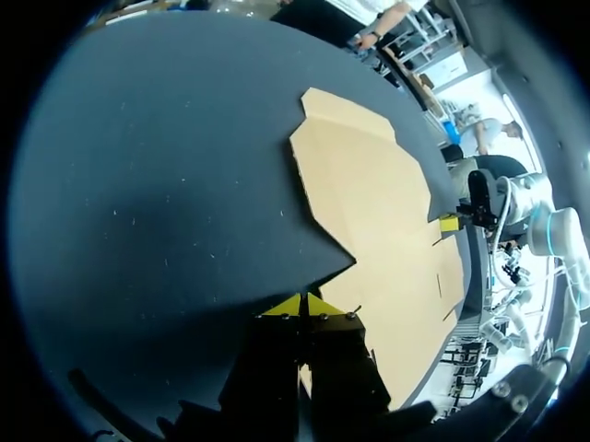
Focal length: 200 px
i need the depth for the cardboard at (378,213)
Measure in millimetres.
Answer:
It's about 187 mm away.
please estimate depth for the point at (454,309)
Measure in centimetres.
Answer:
The camera is 30.8 cm from the point at (454,309).
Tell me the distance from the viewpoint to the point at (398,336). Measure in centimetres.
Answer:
Approximately 17.0 cm.
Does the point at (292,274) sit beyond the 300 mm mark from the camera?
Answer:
No
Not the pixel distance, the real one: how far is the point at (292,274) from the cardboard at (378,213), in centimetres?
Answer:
My estimate is 11.6 cm.
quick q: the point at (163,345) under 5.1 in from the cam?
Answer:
Yes
